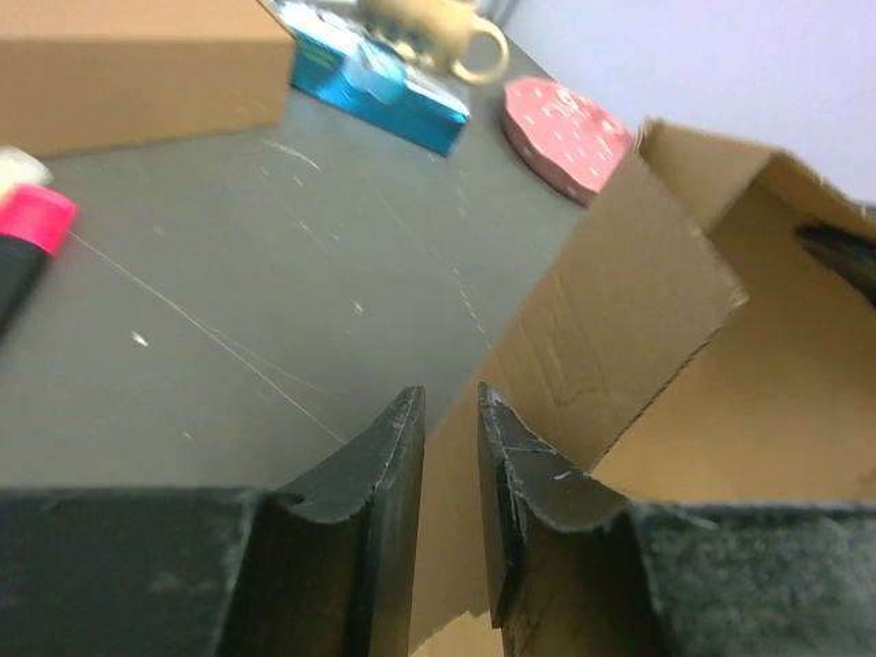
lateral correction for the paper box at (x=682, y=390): Right.
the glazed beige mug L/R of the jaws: Left.
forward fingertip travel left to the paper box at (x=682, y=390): 0.068 meters.
